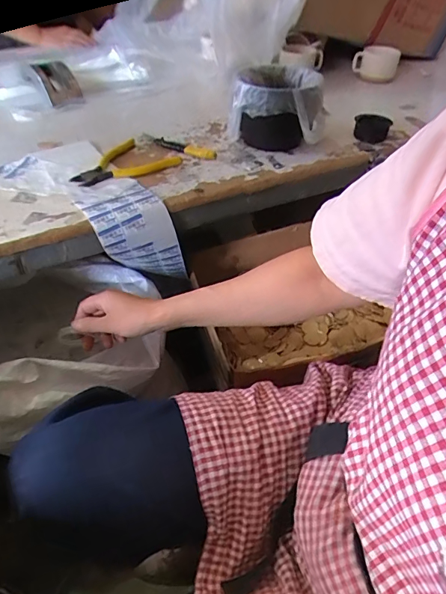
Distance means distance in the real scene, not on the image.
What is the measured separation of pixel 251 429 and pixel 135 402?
12.6 centimetres

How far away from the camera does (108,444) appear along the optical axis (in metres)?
0.378

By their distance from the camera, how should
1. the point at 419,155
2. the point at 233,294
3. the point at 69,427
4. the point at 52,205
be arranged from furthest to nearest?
1. the point at 52,205
2. the point at 233,294
3. the point at 69,427
4. the point at 419,155

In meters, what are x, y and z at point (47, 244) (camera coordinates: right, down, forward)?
(-0.231, -0.069, 0.554)

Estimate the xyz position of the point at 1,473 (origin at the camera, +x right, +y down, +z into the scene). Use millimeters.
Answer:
(-463, 369, 880)

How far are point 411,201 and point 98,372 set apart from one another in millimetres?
474

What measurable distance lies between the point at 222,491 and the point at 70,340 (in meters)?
0.350

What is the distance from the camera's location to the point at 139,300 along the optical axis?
1.852 feet

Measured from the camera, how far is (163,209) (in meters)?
0.609

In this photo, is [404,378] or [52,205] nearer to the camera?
[404,378]

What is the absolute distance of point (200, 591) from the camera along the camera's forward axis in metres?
0.407

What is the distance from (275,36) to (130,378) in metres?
0.805

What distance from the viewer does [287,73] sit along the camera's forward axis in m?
0.762

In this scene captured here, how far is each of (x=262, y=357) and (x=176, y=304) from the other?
26.5 centimetres

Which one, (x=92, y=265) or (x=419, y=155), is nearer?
(x=419, y=155)

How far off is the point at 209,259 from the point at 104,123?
415 millimetres

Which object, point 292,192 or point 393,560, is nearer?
point 393,560

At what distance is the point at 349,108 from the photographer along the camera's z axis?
1080 mm

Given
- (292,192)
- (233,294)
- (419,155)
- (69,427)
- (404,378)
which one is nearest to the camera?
(404,378)

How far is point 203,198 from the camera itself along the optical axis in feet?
2.081

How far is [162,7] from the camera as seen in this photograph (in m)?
1.139

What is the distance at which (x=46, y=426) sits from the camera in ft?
1.298

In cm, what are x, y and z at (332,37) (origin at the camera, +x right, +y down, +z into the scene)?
(27.4, -65.1, 105.4)
